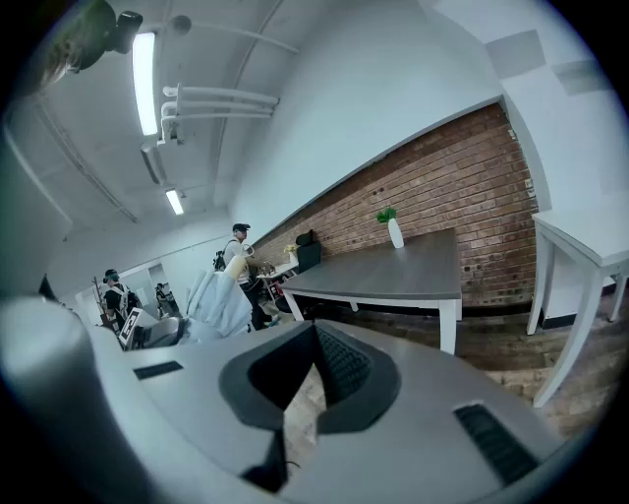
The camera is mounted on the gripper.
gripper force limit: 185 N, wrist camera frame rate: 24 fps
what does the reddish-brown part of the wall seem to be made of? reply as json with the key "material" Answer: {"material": "brick"}
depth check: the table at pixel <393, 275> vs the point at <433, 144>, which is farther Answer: The point at <433, 144>
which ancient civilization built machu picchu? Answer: machu picchu was built by the inca.
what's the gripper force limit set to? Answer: 185 N
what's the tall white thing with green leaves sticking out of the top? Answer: it looks like a white vase with a green plant in it.
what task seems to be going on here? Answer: it's not clear, but a few people wearing caps seem to be standing and working around the far side of the room.
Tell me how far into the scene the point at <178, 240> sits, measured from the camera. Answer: 3.442 m
